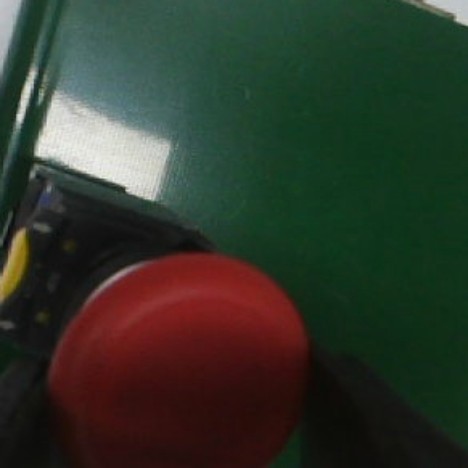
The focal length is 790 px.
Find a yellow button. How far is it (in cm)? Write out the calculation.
Pixel: (15, 264)
Edges: (1, 302), (27, 233)
Apparent span = √((27 − 1)² + (302 − 233)²) = 74 px
Actual span ≈ 1.4 cm
Distance = focal length × actual span / apparent span = 790 × 1.4 / 74 = 14.9 cm
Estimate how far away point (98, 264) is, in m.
0.148
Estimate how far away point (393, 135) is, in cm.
21.7
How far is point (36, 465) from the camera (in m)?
0.105
